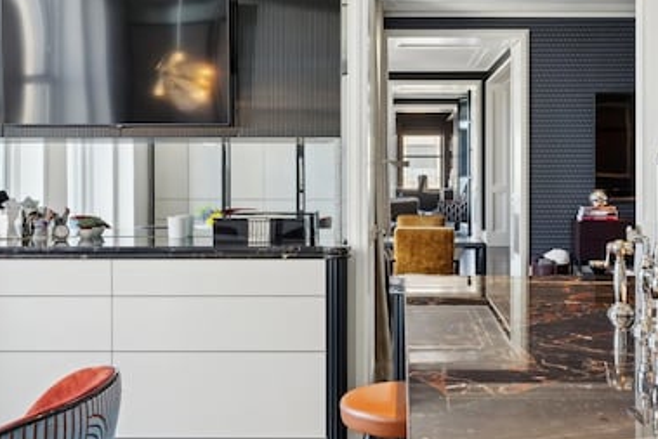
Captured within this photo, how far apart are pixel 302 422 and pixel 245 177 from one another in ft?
3.78

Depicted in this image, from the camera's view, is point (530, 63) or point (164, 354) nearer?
point (164, 354)

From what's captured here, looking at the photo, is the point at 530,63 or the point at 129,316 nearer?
the point at 129,316

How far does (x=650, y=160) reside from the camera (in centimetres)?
387

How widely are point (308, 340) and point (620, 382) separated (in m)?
2.36

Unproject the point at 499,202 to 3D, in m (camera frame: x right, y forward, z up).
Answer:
(2.31, 11.56, 0.23)

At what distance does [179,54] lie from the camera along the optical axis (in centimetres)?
373

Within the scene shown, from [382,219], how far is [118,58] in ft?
9.73

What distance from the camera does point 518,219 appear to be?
7.80 metres

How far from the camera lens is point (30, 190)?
403 centimetres

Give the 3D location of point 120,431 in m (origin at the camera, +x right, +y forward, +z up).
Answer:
(-0.81, 3.50, -0.83)

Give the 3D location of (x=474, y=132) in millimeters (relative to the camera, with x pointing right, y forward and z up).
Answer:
(2020, 11775, 1201)

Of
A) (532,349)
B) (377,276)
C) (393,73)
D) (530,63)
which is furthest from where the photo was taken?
(393,73)

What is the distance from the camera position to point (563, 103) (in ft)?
24.3

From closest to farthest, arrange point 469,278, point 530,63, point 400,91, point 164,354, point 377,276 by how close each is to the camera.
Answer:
point 469,278 → point 164,354 → point 377,276 → point 530,63 → point 400,91

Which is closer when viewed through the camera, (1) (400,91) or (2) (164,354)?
(2) (164,354)

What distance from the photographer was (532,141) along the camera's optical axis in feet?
24.4

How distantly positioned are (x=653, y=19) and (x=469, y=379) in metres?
3.15

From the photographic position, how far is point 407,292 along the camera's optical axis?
6.75 ft

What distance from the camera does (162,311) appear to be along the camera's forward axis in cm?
348

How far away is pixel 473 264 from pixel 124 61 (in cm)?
702

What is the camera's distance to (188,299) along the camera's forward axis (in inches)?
137

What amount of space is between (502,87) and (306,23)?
8196 millimetres
